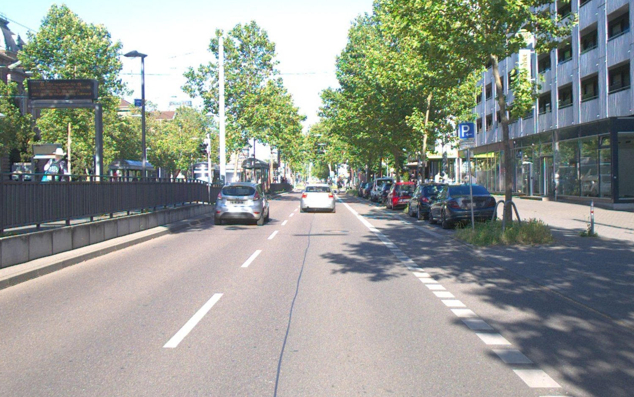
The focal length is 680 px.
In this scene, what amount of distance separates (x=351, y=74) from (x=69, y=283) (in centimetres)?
3254

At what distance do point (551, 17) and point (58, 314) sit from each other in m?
14.7

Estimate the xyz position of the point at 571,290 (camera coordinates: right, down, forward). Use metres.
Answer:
(3.57, 1.24, 9.49)

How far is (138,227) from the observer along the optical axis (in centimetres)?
1828

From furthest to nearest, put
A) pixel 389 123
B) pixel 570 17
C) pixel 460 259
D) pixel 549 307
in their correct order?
pixel 389 123, pixel 570 17, pixel 460 259, pixel 549 307

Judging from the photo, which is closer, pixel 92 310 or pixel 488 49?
pixel 92 310

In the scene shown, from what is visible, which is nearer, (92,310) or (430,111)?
(92,310)

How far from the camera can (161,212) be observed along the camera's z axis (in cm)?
2098

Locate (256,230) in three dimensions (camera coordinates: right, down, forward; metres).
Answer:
(-1.80, 0.92, 20.41)

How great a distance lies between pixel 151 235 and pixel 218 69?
2916cm

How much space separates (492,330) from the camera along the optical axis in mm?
6910

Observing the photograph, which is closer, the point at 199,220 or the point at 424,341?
the point at 424,341

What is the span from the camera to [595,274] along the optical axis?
1093 centimetres

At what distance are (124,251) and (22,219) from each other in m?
2.77

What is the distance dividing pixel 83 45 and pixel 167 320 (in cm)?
4114

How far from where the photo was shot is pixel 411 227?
2304 centimetres

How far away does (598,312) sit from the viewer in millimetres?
8024

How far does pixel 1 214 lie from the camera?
1086 cm

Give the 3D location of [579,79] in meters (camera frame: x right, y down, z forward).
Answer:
(16.12, -6.97, 41.10)

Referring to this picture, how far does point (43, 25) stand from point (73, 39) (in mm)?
2354

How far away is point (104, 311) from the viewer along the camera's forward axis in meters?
7.69

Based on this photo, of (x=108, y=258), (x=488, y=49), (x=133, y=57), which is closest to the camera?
(x=108, y=258)

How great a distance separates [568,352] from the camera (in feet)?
19.9
